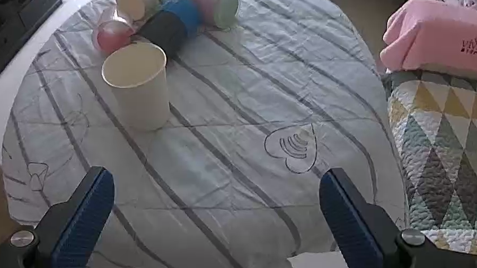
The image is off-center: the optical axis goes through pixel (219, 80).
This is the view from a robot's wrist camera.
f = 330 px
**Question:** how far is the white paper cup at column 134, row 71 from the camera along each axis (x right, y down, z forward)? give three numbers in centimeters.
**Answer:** [-9.2, -2.0, 36.3]

